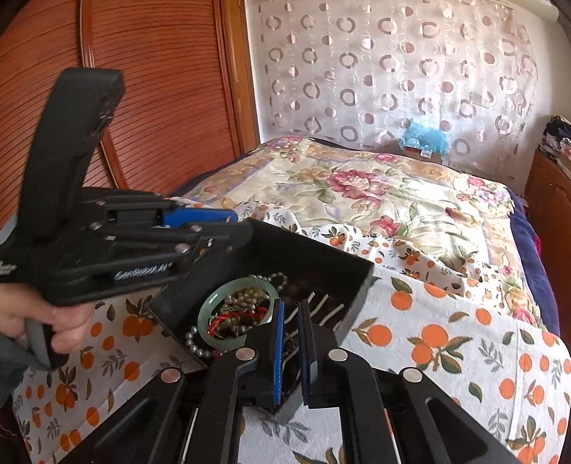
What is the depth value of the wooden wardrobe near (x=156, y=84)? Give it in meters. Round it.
about 0.73 meters
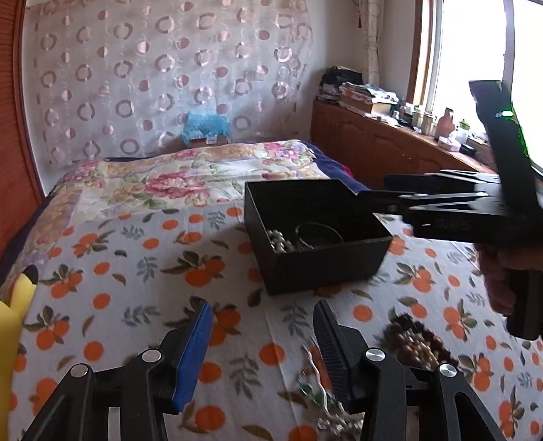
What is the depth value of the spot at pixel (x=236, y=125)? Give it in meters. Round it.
about 2.01 meters
